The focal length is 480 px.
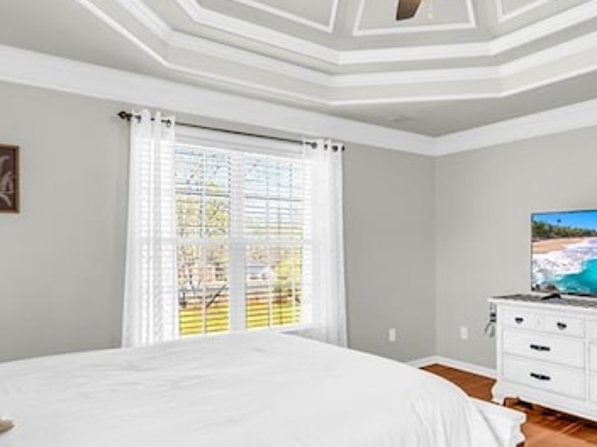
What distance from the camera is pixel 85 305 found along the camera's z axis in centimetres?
321

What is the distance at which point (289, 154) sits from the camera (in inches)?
161

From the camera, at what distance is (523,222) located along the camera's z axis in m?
4.28

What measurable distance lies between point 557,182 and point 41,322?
4046 millimetres

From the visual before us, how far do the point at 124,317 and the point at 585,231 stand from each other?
11.1 ft

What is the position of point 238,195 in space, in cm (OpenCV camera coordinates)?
(-46, -21, 384)

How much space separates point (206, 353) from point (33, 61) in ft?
6.99

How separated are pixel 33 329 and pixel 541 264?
3734 millimetres

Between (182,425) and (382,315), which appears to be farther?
(382,315)

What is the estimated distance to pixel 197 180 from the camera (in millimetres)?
3661

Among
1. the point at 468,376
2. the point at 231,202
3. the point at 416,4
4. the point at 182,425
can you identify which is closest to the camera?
the point at 182,425

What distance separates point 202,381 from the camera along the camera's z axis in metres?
1.88

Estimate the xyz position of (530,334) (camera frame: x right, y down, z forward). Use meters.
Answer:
(1.79, 0.86, 3.62)

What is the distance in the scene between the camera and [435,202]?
510cm

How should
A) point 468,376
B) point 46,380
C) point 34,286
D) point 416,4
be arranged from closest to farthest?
point 46,380, point 416,4, point 34,286, point 468,376

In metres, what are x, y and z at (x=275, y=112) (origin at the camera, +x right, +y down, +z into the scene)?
(-0.18, -0.90, 4.02)

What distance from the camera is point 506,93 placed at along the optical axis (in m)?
3.66

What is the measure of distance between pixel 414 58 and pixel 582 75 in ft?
3.77

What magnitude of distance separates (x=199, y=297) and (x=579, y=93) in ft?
10.6

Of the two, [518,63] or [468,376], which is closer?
[518,63]

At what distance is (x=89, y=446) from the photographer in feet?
4.19

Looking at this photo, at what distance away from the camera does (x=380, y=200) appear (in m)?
4.67

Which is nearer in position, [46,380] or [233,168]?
[46,380]
